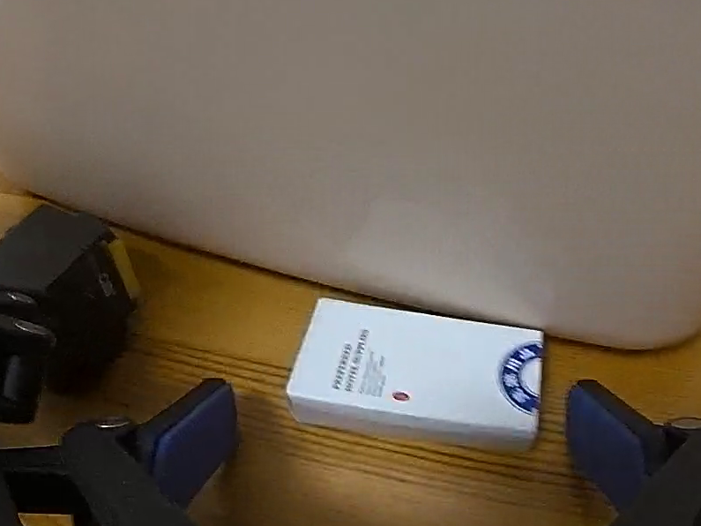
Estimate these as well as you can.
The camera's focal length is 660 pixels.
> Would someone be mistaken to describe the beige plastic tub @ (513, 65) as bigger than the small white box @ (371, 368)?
no
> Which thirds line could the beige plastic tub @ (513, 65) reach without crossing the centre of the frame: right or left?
right
